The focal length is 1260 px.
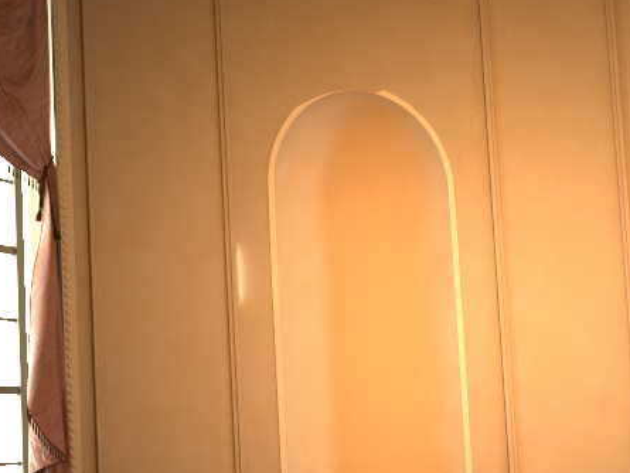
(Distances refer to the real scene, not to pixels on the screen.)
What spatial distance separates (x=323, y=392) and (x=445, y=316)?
0.75 m

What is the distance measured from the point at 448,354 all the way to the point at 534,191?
3.13 feet

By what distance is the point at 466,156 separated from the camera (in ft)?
21.3

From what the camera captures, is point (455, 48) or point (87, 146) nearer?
point (87, 146)

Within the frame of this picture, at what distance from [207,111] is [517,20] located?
1.70m

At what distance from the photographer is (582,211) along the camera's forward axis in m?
6.41

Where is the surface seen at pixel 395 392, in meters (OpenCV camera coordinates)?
(0.42, 0.83, 6.62)

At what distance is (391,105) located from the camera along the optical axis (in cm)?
656

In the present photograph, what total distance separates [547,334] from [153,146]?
2134 millimetres

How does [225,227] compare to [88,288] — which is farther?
[225,227]

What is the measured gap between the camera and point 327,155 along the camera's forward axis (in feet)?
22.2

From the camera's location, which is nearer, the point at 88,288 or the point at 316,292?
the point at 88,288

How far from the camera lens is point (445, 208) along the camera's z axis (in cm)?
650

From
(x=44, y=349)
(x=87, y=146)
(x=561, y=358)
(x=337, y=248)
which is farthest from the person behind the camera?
(x=337, y=248)

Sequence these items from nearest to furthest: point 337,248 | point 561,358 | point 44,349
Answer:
point 44,349 < point 561,358 < point 337,248

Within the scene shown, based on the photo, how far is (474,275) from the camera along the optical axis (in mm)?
6375

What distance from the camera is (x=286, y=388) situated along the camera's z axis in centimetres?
635

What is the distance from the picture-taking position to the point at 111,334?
5.77 metres

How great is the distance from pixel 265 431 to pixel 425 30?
2227 millimetres

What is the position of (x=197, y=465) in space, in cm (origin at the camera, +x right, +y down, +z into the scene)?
(-54, 105, 585)

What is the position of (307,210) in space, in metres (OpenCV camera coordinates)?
(-0.03, -0.14, 6.73)

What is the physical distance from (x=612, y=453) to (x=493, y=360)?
2.52 feet

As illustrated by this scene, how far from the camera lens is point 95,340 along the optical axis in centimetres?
569
